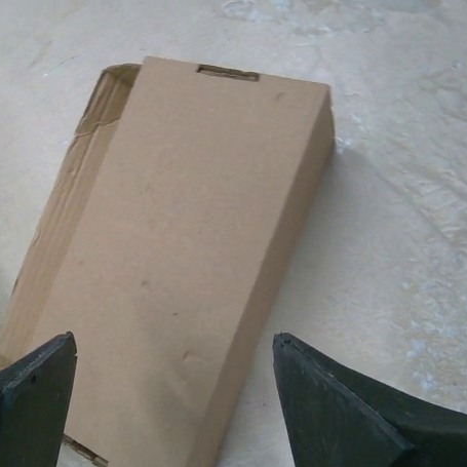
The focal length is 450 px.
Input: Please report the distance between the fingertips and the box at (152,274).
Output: Approximately 4.8 centimeters.
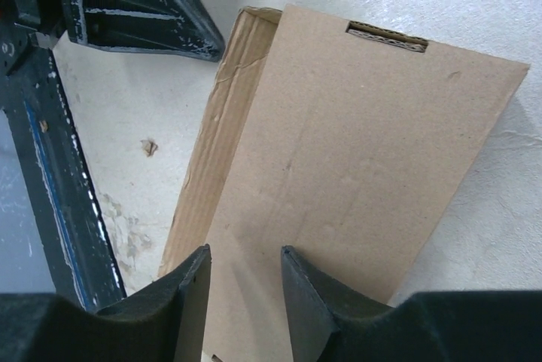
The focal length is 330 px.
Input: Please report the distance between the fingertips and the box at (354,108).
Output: Approximately 7.3 centimeters.
